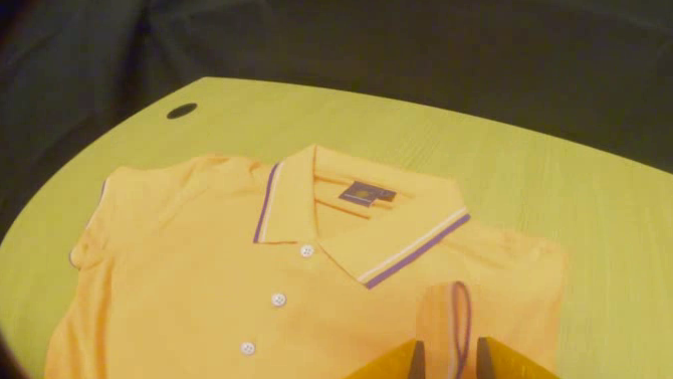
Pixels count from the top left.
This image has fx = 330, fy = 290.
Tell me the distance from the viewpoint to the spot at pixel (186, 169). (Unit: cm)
32.4 centimeters.

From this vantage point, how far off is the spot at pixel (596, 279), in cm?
16.6 centimeters.

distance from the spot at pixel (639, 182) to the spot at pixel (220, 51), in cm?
74.4 centimeters.

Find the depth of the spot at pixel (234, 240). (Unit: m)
0.244 meters.

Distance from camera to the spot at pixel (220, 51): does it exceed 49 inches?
Nope.

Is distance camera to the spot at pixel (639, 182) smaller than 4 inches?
Nope.

